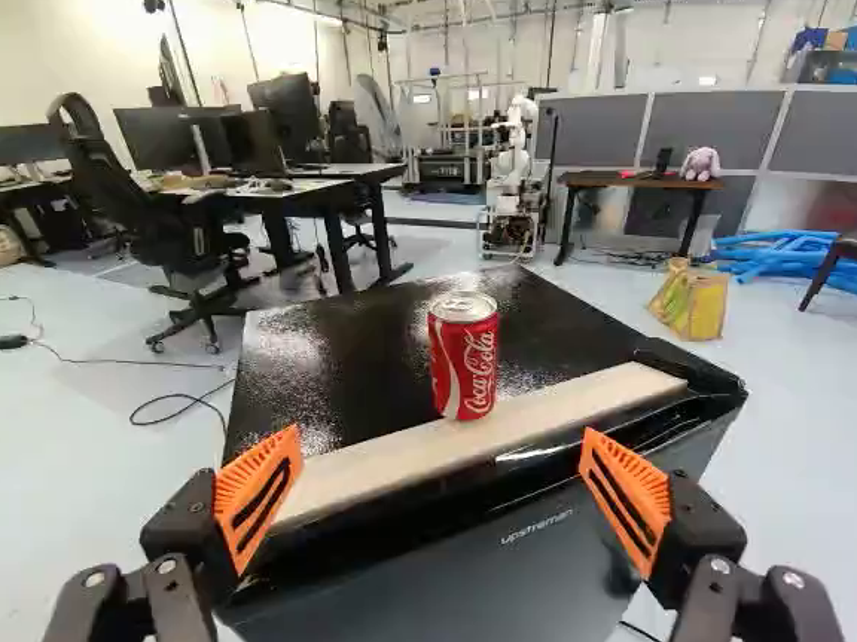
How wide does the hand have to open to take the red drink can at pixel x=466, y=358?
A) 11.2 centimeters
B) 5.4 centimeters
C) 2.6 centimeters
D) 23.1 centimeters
B
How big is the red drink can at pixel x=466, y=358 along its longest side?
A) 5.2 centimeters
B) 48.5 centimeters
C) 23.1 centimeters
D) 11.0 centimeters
D
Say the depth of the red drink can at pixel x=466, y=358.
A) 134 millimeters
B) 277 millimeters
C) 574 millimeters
B
